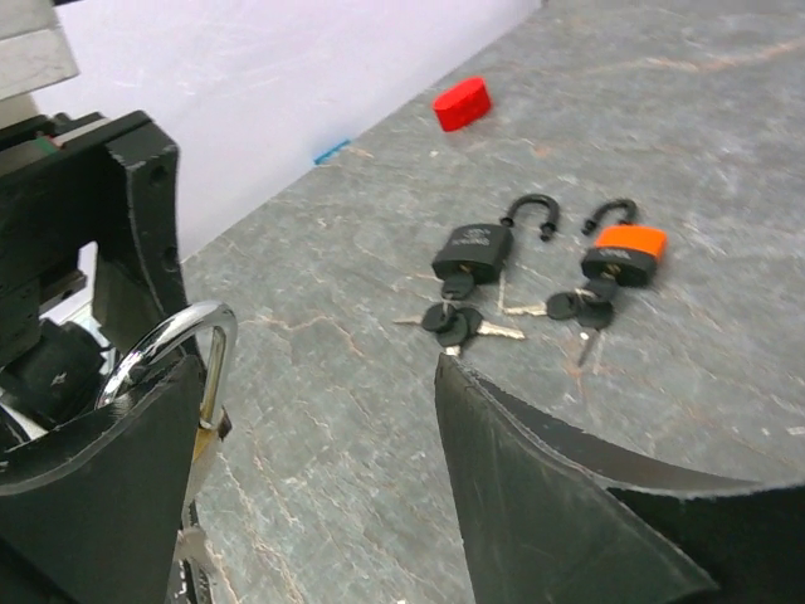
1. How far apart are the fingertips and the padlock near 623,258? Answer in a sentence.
The padlock near 623,258 is located 0.307 metres from the end effector's fingertips.
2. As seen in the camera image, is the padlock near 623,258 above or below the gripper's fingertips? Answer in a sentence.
The padlock near 623,258 appears above the gripper's fingertips in the camera image.
